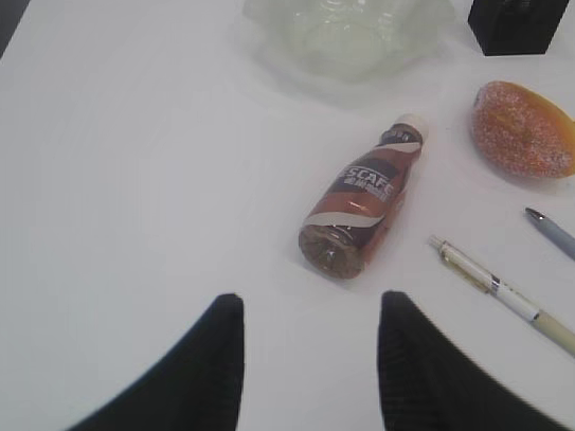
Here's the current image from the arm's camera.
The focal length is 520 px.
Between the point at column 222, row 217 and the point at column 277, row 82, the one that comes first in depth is the point at column 222, row 217.
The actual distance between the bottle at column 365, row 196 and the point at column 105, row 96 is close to 12.1 in.
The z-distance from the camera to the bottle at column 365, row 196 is 15.2 in.
